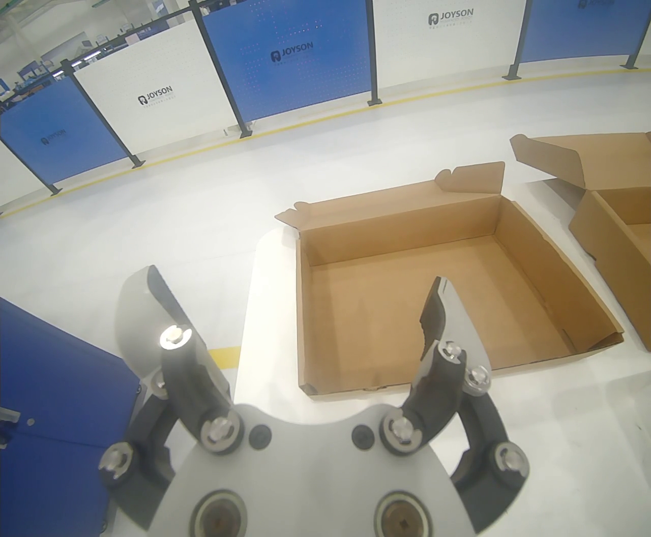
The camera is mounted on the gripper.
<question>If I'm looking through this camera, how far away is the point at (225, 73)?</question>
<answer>2.32 metres.</answer>
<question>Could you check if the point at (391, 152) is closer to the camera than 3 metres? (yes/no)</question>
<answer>Yes.</answer>
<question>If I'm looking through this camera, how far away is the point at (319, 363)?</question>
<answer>0.31 metres from the camera.</answer>
